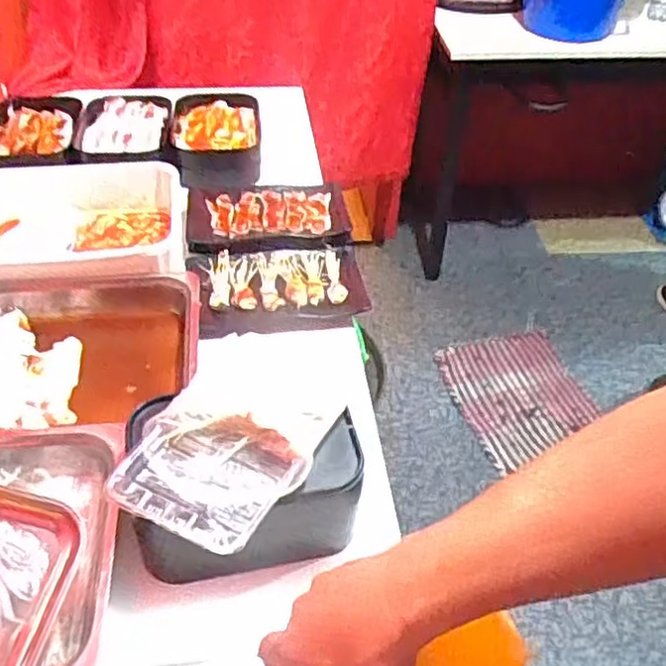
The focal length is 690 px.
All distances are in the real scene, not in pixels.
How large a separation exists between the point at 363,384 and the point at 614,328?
5.041 ft

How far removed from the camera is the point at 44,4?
5.140 ft

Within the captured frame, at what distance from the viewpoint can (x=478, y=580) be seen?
0.375 meters

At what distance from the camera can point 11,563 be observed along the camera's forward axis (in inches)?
23.40

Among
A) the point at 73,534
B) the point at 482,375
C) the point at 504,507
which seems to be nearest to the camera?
the point at 504,507

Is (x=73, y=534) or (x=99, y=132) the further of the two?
(x=99, y=132)

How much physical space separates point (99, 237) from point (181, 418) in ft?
1.804

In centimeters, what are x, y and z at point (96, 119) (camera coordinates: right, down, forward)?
(-45.4, -41.0, 131.8)

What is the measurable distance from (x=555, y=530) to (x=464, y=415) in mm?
1541

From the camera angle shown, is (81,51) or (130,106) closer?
(130,106)

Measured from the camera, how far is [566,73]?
195.4 cm

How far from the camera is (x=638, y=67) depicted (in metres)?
1.953

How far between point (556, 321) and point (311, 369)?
1485mm

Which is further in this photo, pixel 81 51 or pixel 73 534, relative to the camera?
pixel 81 51

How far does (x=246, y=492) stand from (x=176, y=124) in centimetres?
92.9

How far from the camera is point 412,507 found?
1.620 meters

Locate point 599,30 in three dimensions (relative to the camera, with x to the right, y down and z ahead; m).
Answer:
(0.751, -0.854, 1.937)

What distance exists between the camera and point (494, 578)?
1.223 ft

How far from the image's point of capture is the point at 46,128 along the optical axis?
4.192 feet

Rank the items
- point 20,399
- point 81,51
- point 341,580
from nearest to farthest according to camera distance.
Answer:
point 341,580 < point 20,399 < point 81,51

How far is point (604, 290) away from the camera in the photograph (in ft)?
7.578

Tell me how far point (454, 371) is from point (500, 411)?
182 millimetres

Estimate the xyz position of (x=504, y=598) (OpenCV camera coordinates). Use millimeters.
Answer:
(94, 145, 376)
